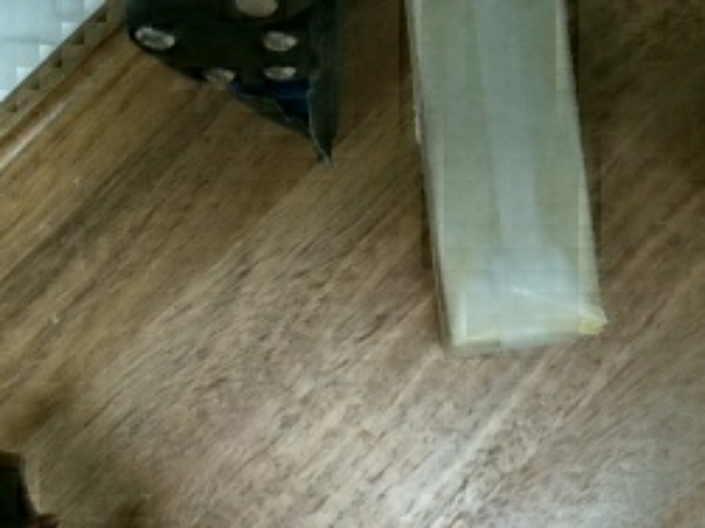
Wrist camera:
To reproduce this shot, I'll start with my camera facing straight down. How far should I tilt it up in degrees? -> 10
